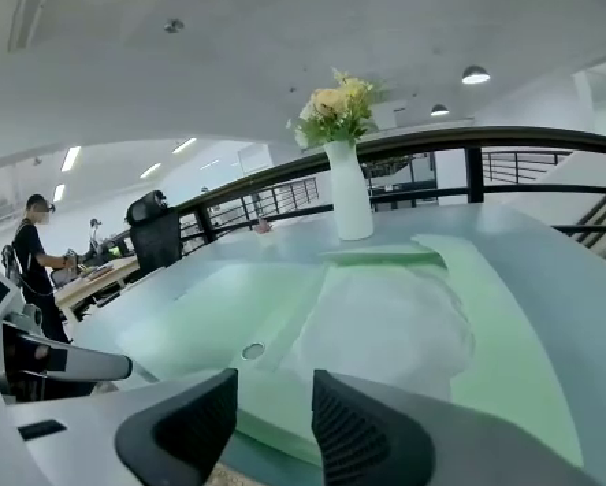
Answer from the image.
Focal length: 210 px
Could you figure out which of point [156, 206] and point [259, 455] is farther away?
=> point [156, 206]
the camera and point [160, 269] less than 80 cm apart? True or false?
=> false
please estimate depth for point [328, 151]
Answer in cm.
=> approx. 47.7 cm
